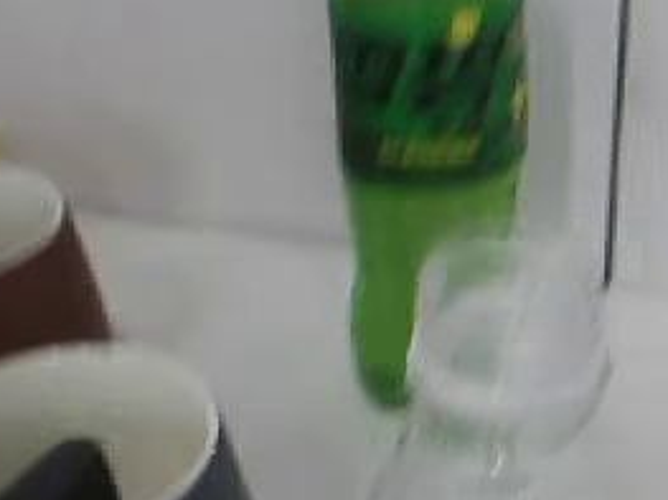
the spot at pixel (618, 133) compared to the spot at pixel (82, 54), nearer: spot at pixel (618, 133)
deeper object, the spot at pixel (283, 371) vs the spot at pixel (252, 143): spot at pixel (252, 143)
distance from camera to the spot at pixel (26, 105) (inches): 22.4
